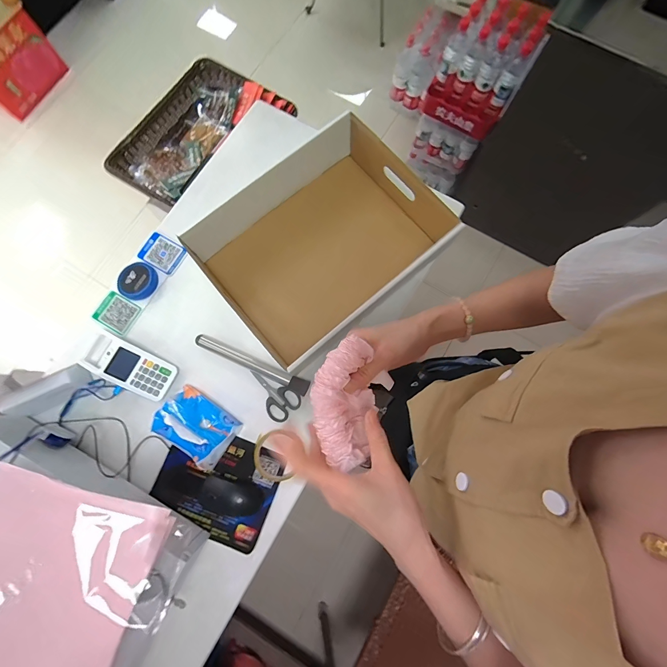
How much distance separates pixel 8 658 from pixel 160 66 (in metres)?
2.393

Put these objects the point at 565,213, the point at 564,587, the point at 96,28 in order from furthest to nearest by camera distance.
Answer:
the point at 96,28, the point at 565,213, the point at 564,587

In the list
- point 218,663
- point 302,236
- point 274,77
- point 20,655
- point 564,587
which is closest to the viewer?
point 564,587

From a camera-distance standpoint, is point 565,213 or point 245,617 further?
point 565,213

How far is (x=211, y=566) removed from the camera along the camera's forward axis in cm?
55.3

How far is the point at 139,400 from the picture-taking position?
0.611m

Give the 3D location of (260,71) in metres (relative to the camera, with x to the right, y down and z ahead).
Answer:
(-0.446, -1.594, 1.955)

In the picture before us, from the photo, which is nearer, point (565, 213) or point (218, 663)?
point (218, 663)

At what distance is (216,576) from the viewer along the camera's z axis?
554 mm

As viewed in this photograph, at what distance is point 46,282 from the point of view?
167.0 centimetres

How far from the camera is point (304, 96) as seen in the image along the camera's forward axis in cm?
204.6

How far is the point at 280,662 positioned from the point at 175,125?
1.661 m

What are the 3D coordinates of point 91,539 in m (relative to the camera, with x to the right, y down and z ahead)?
(-0.285, 0.243, 0.380)

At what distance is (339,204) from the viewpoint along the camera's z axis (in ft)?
2.292

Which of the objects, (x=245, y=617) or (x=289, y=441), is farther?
(x=245, y=617)

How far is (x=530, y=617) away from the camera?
202 millimetres

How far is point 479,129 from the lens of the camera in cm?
110.6

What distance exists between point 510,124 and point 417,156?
1.149 feet

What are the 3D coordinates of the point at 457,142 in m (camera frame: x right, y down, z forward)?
(0.456, -0.705, 1.188)

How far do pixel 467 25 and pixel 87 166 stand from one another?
71.59 inches

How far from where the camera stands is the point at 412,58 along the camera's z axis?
4.406ft

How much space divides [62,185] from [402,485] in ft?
7.220

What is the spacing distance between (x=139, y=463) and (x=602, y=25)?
1.387 meters
